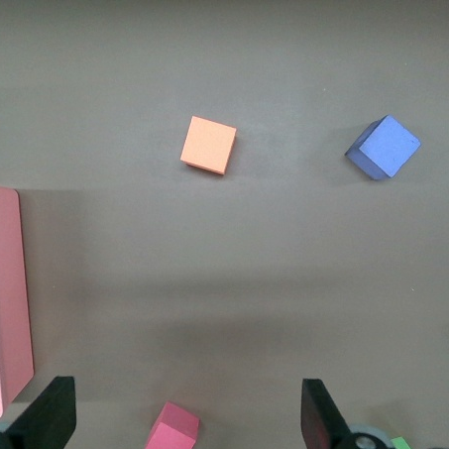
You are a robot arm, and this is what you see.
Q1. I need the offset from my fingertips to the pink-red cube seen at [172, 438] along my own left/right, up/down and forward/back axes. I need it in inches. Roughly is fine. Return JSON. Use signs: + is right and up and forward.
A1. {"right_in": -2, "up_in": -10, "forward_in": 14}

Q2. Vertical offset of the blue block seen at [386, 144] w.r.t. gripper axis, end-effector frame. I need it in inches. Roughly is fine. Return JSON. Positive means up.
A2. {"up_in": 6}

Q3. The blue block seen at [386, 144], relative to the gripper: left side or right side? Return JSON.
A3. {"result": "right"}

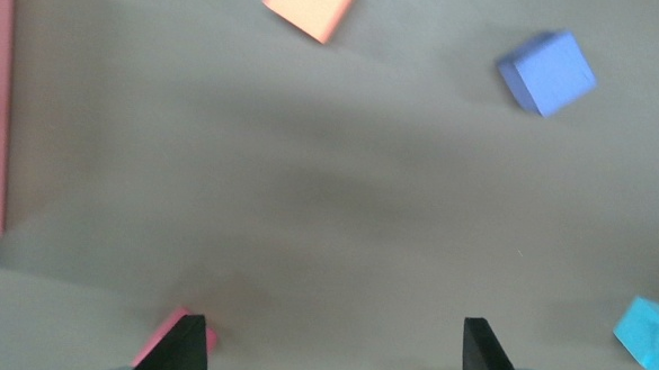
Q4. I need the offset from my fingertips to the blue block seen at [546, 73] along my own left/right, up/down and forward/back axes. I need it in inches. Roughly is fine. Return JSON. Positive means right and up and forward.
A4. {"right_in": 7, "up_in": 5, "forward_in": 10}

